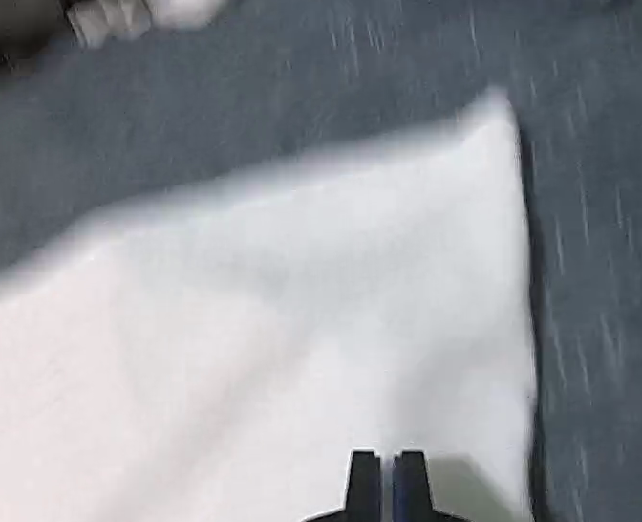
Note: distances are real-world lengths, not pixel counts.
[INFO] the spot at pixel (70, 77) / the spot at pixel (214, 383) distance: 32.7 cm
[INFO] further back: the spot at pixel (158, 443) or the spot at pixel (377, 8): the spot at pixel (377, 8)
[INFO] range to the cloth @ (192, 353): 16.6 cm
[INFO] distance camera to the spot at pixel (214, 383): 15.7 cm
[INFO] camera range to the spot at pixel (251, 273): 17.1 cm
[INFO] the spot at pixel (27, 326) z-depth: 22.5 cm
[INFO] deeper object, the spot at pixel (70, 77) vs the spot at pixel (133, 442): the spot at pixel (70, 77)
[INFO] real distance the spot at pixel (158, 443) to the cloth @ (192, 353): 2.8 cm
